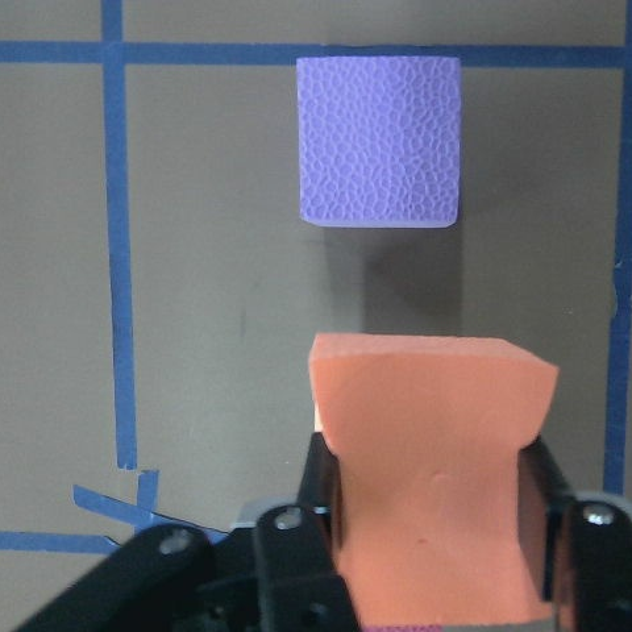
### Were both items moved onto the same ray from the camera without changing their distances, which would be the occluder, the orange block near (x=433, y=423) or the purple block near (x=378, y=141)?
the orange block

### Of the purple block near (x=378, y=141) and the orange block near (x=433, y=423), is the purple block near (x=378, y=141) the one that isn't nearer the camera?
yes

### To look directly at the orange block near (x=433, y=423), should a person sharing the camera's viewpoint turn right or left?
right

